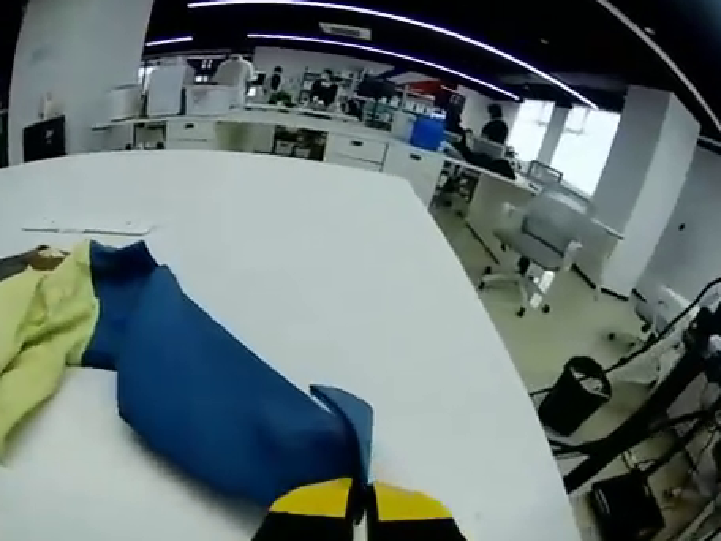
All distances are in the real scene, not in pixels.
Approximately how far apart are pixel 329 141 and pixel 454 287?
197.1 cm

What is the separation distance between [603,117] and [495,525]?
6.184 metres

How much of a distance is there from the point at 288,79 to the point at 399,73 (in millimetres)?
2147

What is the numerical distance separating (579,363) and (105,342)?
1.663 meters

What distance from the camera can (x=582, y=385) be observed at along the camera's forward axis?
1.172 m

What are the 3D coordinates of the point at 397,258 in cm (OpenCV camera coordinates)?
(5.0, -1.6, 45.4)

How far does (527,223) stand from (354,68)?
17.389ft

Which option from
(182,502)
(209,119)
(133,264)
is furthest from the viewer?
(209,119)

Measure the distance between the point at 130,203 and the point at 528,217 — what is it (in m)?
2.498

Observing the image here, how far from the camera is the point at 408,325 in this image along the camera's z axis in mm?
326

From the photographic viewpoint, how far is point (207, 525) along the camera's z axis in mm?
123

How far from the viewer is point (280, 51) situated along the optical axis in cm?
557.1

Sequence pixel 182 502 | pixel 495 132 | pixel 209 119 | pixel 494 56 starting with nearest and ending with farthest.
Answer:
pixel 182 502 < pixel 209 119 < pixel 495 132 < pixel 494 56

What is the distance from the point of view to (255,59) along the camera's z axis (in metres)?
5.577

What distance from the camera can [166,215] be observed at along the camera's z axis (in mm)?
441

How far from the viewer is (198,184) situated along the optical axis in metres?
0.591

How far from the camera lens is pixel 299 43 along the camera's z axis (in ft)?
18.122

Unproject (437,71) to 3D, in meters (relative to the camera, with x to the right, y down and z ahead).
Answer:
(1.539, -4.136, 5.870)

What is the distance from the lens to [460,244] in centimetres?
291.6

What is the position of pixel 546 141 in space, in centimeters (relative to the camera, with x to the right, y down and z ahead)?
(344.2, -257.1, 529.3)

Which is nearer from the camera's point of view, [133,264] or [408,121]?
[133,264]

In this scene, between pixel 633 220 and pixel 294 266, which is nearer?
pixel 294 266

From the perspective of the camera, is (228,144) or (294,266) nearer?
(294,266)
